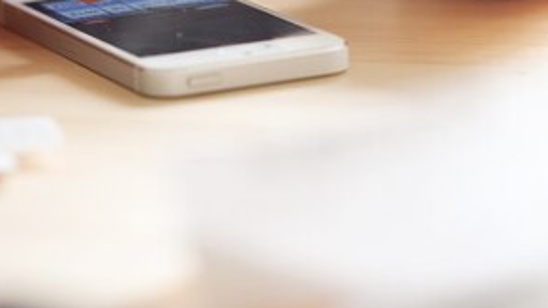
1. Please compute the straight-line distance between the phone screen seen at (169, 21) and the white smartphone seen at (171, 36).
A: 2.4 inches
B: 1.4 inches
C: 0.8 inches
C
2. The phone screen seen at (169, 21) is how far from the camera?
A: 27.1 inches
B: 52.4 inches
A
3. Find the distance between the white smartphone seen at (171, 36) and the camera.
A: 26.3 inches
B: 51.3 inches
A
